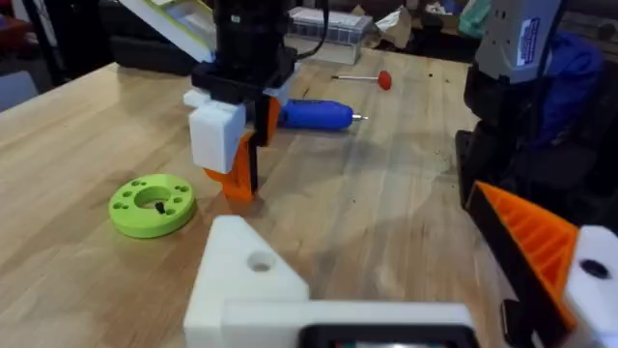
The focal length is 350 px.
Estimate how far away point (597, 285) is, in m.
0.130
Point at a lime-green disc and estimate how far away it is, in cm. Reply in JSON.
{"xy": [161, 191], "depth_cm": 40.3}
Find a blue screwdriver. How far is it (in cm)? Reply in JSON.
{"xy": [324, 115], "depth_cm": 53.8}
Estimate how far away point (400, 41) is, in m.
1.541
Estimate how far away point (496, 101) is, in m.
0.384
